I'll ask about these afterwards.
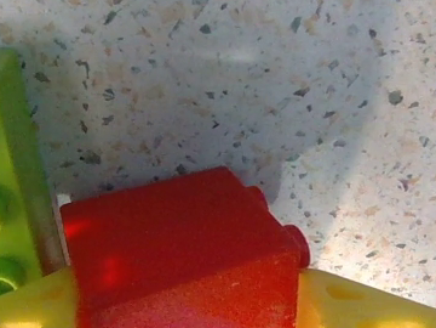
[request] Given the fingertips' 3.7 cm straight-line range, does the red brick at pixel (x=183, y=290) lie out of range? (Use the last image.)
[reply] No
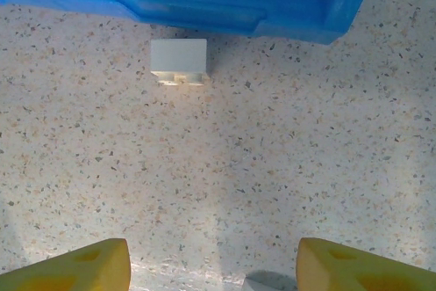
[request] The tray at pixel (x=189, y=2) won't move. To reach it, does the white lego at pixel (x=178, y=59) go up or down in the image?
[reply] Up
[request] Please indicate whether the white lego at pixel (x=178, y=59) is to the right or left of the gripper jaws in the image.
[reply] Left
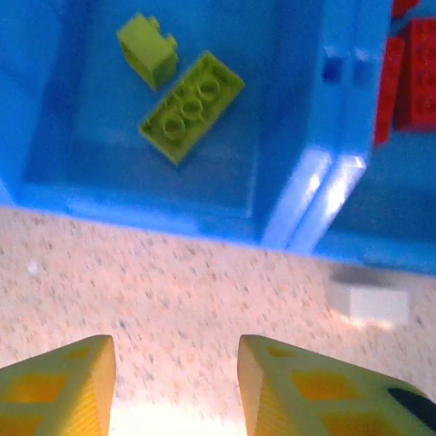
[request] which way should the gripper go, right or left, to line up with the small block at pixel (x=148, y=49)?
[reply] Left
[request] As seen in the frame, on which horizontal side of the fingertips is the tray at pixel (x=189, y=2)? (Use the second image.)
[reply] Left
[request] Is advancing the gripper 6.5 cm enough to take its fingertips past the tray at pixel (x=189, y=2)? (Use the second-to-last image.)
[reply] No
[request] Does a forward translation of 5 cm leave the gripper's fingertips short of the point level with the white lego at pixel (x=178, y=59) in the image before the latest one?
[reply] Yes
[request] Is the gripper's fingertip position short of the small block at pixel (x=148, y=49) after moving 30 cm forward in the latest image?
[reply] No
